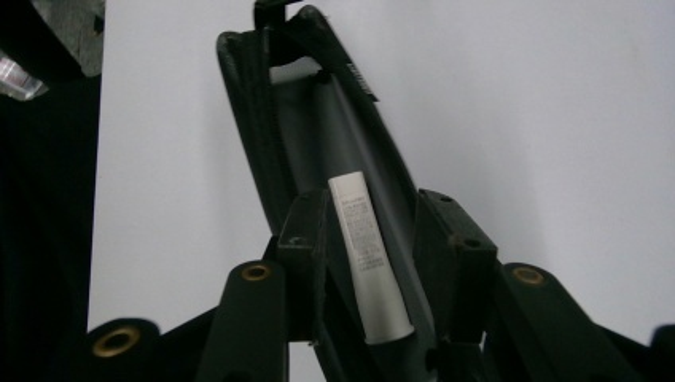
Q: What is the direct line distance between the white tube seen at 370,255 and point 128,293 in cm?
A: 14.3 centimetres
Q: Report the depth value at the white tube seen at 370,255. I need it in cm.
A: 18.8 centimetres
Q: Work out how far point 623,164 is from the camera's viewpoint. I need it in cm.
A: 21.7 centimetres
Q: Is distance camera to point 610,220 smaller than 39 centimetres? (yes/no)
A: yes
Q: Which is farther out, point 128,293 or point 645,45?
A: point 645,45
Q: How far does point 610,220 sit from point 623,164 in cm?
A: 3.8 centimetres
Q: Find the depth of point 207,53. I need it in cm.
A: 23.2 centimetres
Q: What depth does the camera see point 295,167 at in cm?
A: 21.4 centimetres
